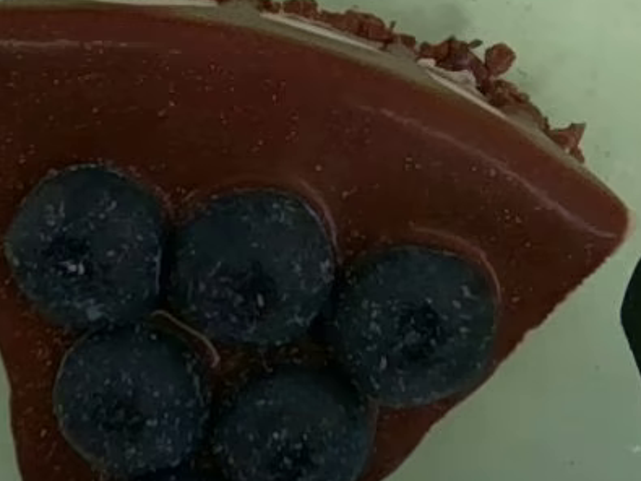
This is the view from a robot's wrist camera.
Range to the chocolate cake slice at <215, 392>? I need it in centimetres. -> Around 10.8 cm.
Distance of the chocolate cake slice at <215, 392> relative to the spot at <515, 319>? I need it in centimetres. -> They're about 3.1 cm apart.
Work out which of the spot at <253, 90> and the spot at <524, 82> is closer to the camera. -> The spot at <253, 90> is closer.
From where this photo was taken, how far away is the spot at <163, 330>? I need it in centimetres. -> Approximately 10.5 cm.
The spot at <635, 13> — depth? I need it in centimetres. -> 15.0 cm, roughly.
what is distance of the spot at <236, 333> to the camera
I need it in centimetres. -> Maybe 10.4 cm.
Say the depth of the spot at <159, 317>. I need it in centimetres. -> The spot at <159, 317> sits about 10.6 cm away.
